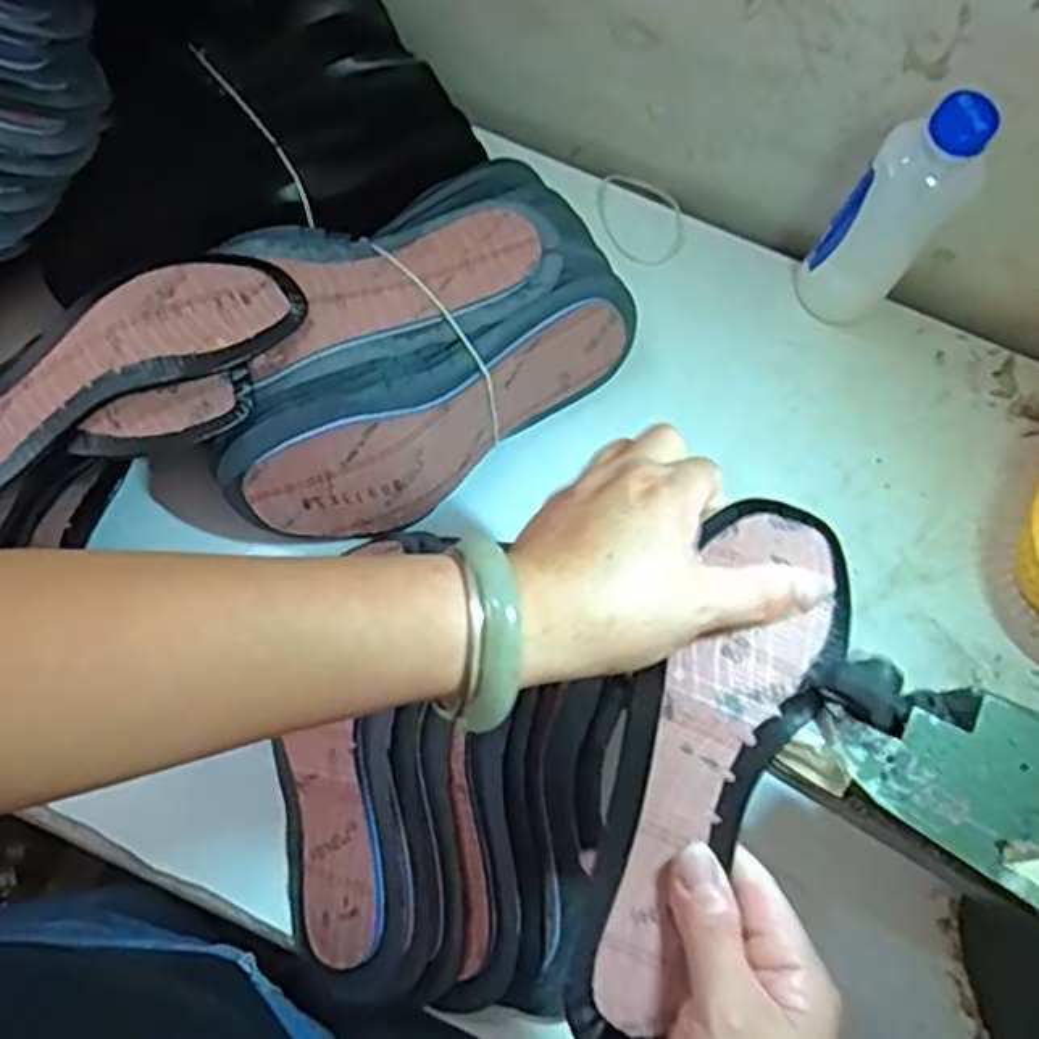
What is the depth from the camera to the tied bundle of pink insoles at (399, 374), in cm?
55.2
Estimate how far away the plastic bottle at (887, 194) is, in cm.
53.9
